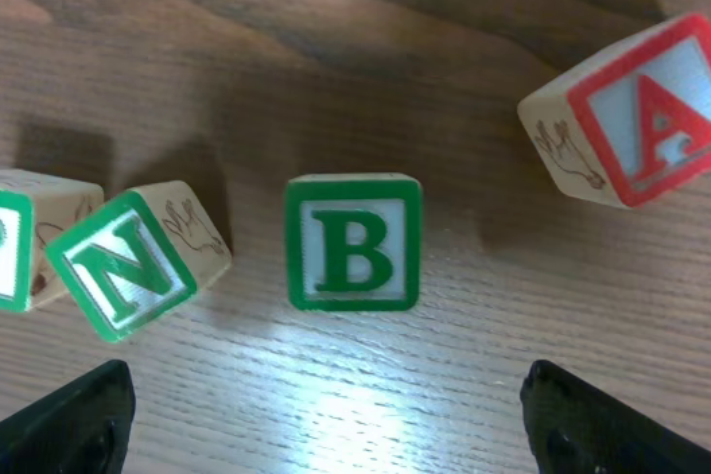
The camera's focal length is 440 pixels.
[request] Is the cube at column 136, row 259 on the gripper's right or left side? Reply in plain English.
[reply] That's left.
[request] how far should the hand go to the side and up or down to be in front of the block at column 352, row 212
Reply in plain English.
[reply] Move 0.7 cm right and 3.4 cm up.
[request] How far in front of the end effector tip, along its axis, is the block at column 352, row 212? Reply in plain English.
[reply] Still 1.8 cm.
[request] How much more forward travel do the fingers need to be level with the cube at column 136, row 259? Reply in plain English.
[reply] Estimated 1.9 cm.
